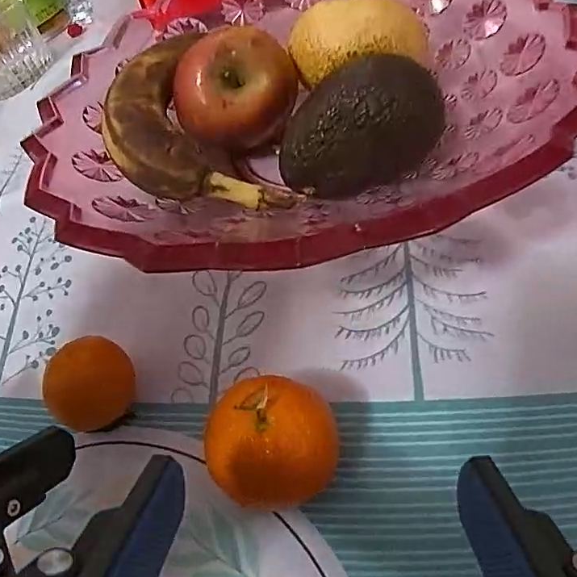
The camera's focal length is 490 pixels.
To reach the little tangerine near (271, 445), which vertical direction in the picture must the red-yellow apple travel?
Down.
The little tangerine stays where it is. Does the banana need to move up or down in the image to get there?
Down.
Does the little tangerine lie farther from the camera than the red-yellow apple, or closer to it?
Closer.
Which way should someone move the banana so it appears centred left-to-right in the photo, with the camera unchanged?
Right.
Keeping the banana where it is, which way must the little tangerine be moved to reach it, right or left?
Left.
